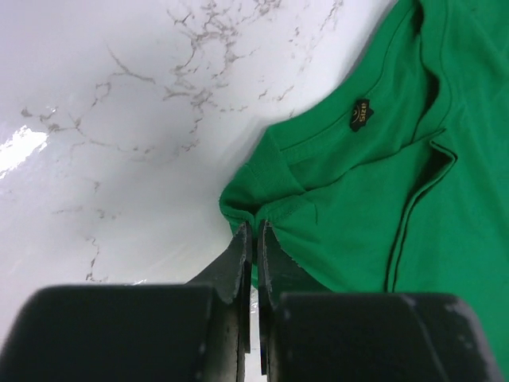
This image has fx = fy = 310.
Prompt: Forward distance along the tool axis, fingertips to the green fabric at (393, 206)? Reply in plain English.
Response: Approx. 52 millimetres.

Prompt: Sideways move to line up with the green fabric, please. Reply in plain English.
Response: Something like 97 millimetres to the right.

